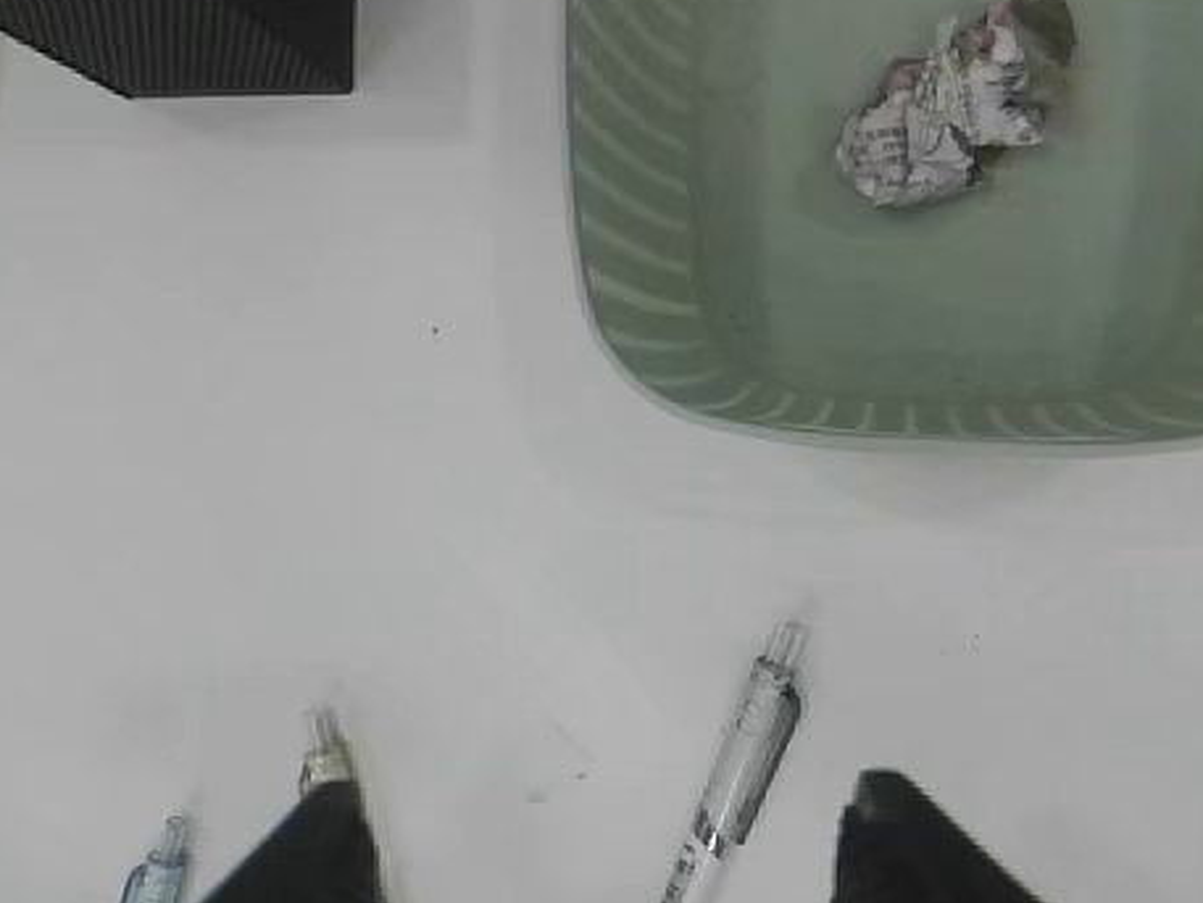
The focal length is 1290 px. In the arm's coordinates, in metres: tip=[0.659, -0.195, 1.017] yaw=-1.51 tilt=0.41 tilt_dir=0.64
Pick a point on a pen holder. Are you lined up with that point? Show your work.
Pen holder: pixel (156, 27)
Going straight down, the gripper lands at: (775, 561)
Error right in the image ≈ -0.142 m
Error up in the image ≈ 0.129 m
Image right, in the arm's axes = (cos(yaw), sin(yaw)) = (cos(-1.51), sin(-1.51)) = (0.061, -0.998)
Image up, in the arm's axes = (-sin(yaw), cos(yaw)) = (0.998, 0.061)
Move = error right * image right + error up * image up = -0.142 * (0.061, -0.998) + 0.129 * (0.998, 0.061) = (0.120, 0.150) m
New position = tip + move = (0.659, -0.195) + (0.120, 0.150) = (0.779, -0.045) m
Distance to move = sqrt(0.120^2 + 0.150^2) = 0.192 m
Lined up (within 0.02 m)? 0.192 >= 0.02, so no
